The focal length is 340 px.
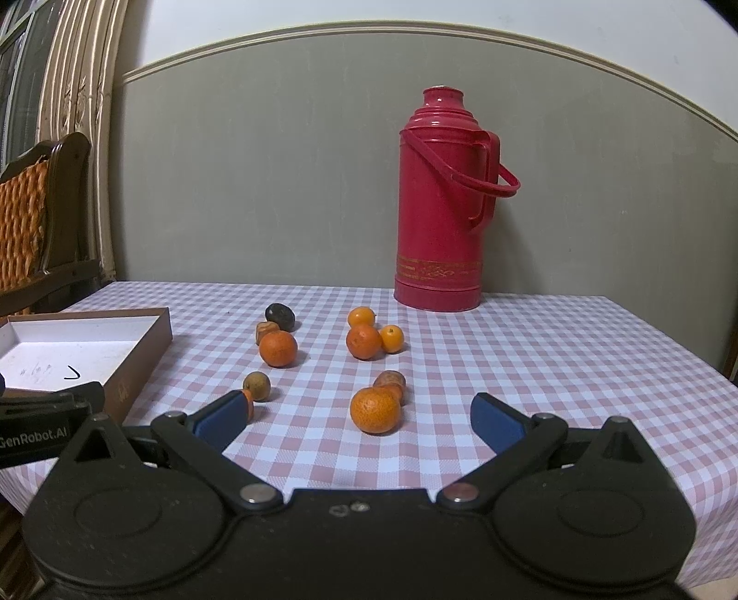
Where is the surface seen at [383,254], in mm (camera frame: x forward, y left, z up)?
(648, -44, 108)

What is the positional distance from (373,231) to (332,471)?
0.498 meters

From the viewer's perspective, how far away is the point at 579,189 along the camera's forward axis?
1.841ft

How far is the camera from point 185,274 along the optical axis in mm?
708

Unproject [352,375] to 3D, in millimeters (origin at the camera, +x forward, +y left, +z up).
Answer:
(340, 9, -64)

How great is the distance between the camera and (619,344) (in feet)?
1.276

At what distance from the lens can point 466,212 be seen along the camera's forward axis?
1.556 ft

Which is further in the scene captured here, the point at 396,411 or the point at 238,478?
the point at 396,411

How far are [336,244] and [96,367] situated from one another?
472 millimetres

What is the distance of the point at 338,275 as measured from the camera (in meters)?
0.671

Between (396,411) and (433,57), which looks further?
(433,57)

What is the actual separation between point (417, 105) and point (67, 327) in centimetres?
68.9

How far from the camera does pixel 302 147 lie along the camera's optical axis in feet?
1.973

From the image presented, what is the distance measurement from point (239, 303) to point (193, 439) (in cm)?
49.9

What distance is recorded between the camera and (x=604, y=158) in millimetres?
531

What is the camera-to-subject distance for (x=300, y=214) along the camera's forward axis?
642 mm

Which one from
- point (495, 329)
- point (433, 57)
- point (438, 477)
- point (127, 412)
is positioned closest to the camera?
point (438, 477)
